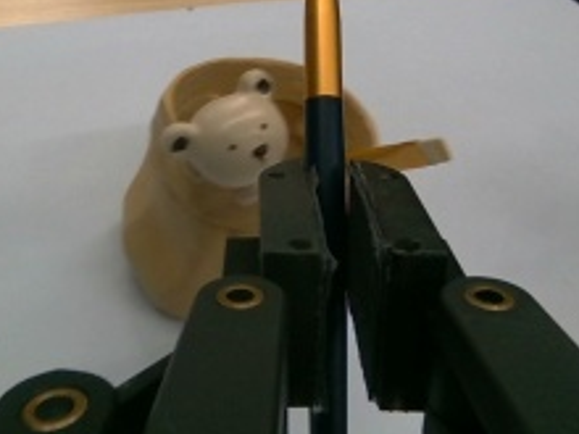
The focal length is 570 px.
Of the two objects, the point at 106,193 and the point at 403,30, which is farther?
the point at 403,30

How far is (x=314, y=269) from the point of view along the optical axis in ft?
0.246

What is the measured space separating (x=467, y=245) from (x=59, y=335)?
0.199 metres

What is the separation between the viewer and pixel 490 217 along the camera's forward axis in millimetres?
316

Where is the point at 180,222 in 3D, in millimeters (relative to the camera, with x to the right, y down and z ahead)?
(-36, 2, 188)

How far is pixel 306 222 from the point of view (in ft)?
0.265

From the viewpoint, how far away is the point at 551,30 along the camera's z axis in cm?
49.5

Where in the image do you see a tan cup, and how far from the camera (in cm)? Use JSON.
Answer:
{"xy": [188, 224], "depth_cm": 18.6}

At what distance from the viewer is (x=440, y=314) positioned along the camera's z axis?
0.073m

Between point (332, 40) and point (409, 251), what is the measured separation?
4.1 centimetres

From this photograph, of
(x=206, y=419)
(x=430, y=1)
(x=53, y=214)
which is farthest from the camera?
(x=430, y=1)

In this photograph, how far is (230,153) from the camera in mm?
152

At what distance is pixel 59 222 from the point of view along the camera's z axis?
0.236 metres

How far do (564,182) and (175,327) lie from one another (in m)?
0.261

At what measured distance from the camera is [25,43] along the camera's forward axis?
0.301 metres

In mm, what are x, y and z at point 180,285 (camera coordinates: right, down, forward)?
(-39, 24, 202)

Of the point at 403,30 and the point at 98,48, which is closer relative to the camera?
the point at 98,48

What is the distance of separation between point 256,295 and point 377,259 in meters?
0.017
